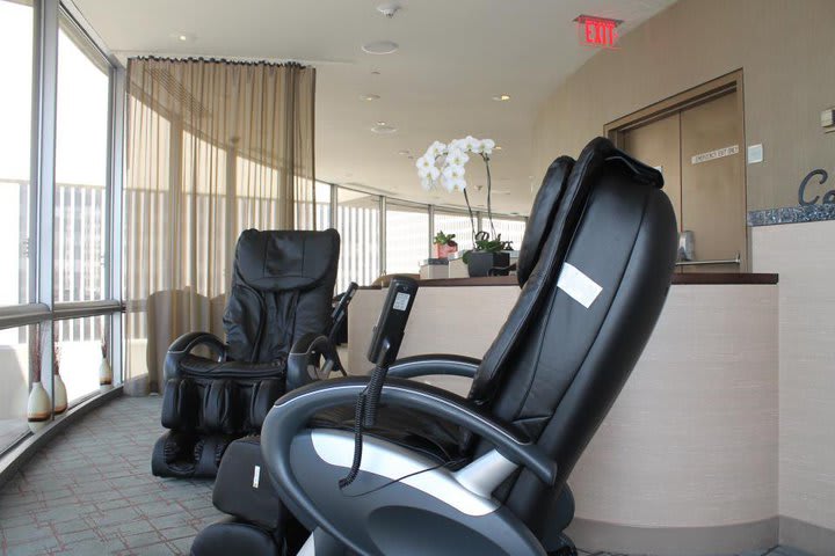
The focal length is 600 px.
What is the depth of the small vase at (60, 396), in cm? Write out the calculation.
Edge pixels: (59, 374), (59, 414)
Actual size ≈ 26.5 cm
Apparent size = 414 − 374 = 40 px
Distance = focal length × actual size / apparent size = 600 × 26.5 / 40 = 397.5 cm
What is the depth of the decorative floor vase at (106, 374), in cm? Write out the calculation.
Edge pixels: (105, 357), (105, 386)
Actual size ≈ 25.0 cm
Apparent size = 386 − 357 = 29 px
Distance = focal length × actual size / apparent size = 600 × 25.0 / 29 = 517.2 cm
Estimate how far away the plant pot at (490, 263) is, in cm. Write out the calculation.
Edge pixels: (464, 261), (510, 261)
Actual size ≈ 21.0 cm
Apparent size = 510 − 464 = 46 px
Distance = focal length × actual size / apparent size = 600 × 21.0 / 46 = 273.9 cm
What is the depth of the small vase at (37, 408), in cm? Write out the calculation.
Edge pixels: (37, 381), (37, 429)
Actual size ≈ 28.6 cm
Apparent size = 429 − 381 = 48 px
Distance = focal length × actual size / apparent size = 600 × 28.6 / 48 = 357.5 cm
